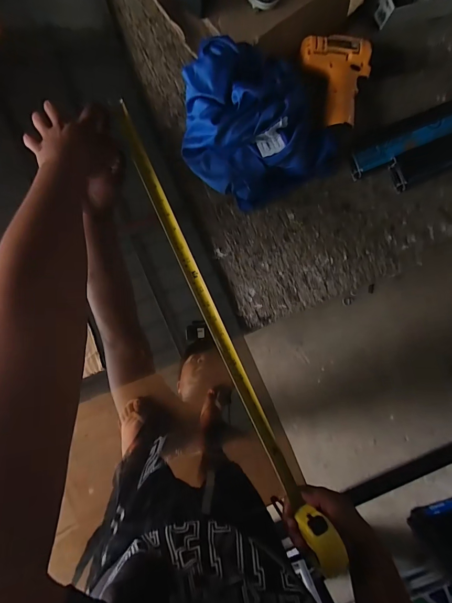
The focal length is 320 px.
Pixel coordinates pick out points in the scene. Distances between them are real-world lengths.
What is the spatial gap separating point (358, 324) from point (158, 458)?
106.0 cm

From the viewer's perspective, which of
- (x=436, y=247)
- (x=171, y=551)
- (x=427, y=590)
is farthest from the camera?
(x=427, y=590)

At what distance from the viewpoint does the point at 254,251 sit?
53.3 cm

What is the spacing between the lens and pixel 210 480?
21.77 inches

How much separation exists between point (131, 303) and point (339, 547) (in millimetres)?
521

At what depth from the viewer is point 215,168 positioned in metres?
0.498

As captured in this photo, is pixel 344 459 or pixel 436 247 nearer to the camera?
pixel 436 247

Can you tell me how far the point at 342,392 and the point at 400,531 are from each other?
59.2cm

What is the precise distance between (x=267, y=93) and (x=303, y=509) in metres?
0.603

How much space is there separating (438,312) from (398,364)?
0.911 ft

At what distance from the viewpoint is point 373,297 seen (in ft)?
4.475

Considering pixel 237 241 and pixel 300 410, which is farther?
pixel 300 410

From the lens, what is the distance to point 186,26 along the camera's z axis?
0.566m

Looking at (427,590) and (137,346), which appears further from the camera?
(427,590)

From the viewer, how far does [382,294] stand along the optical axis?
1360mm

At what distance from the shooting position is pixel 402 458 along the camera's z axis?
4.462ft

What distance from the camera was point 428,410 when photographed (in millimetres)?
1365

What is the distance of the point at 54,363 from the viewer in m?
0.264

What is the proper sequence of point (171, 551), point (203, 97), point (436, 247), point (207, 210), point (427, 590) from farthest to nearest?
point (427, 590) → point (436, 247) → point (207, 210) → point (203, 97) → point (171, 551)

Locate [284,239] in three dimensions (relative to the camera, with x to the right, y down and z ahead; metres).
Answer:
(0.099, -0.105, 0.539)

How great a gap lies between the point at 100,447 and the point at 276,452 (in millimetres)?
1017

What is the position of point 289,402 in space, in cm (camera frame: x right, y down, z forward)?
(26.2, 41.6, 131.8)

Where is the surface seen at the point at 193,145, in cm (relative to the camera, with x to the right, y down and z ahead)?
(-4.8, -23.0, 47.3)
